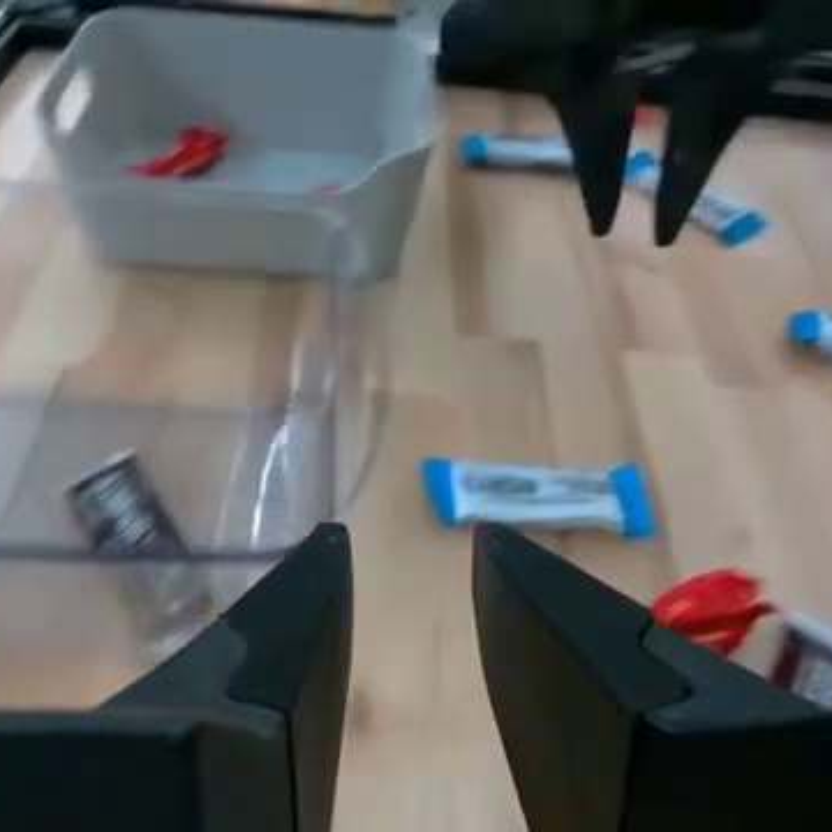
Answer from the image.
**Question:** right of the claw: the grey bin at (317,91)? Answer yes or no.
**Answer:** no

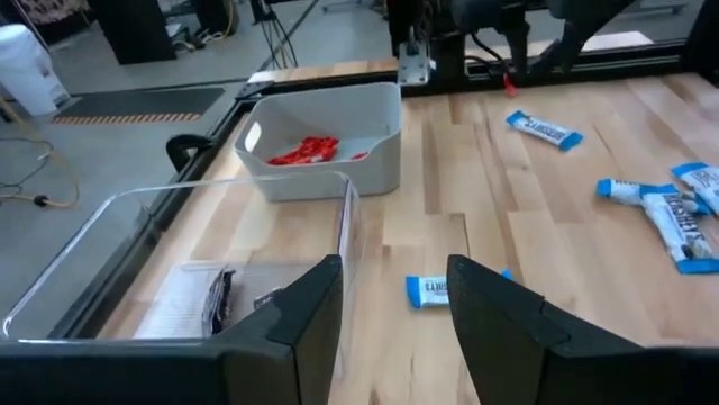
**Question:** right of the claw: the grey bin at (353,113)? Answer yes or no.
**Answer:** no

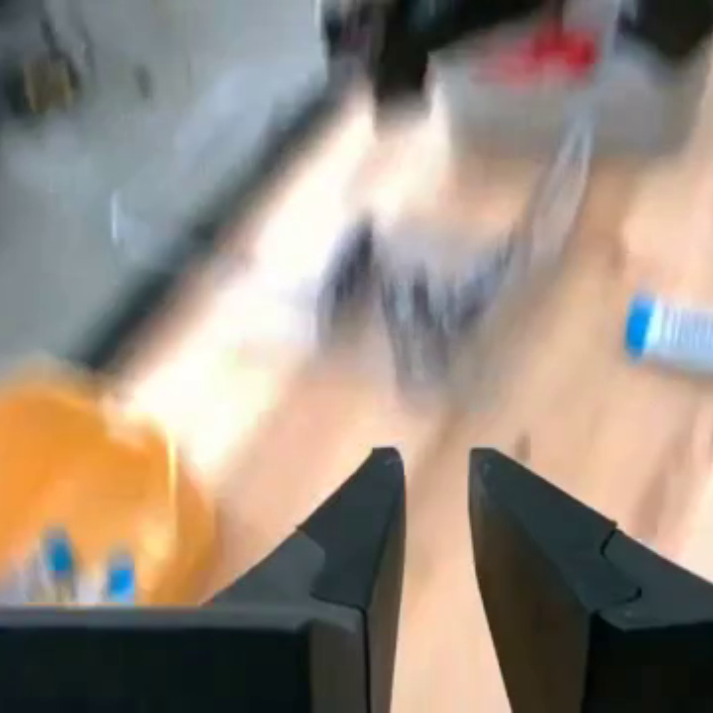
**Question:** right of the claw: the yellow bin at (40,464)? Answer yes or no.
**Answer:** no

